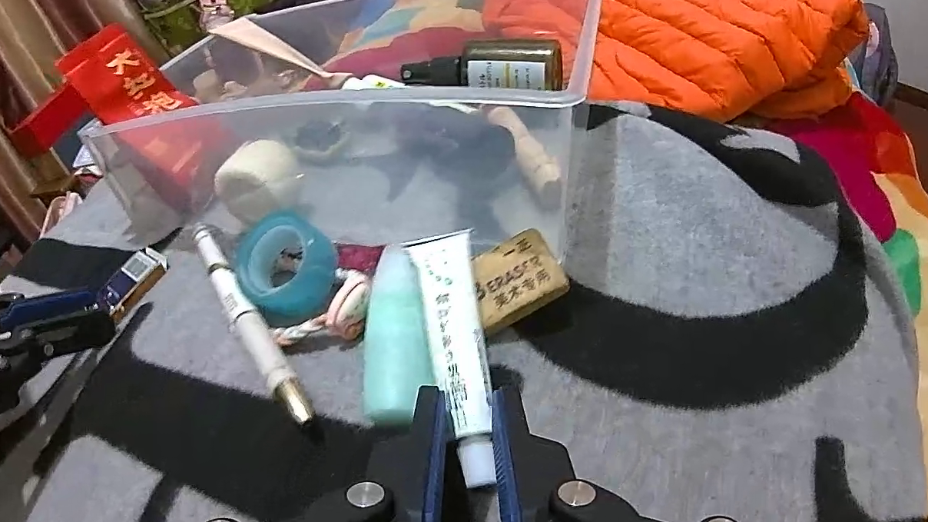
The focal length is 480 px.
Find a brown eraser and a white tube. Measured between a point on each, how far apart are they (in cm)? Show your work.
Brown eraser: pixel (522, 280), depth ≈ 15.1 cm
White tube: pixel (453, 315), depth ≈ 14.4 cm
Gap across the image ≈ 2.4 cm
Depth gap = 15.1 − 14.4 = 0.7 cm
Total distance = √(gap across the image² + depth gap²) = √(2.4² + 0.7²) = 2.5 cm
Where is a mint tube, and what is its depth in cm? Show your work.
Pixel: (396, 338)
Edges: (363, 335), (427, 335)
Size in the image = 427 − 363 = 64 px
True size ≈ 2.1 cm
Depth = focal length × true size / size in the image = 480 × 2.1 / 64 = 15.8 cm
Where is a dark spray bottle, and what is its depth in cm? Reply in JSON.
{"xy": [511, 65], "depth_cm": 23.2}
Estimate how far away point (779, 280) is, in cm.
15.5
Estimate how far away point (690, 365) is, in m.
0.14
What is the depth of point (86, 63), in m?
0.19
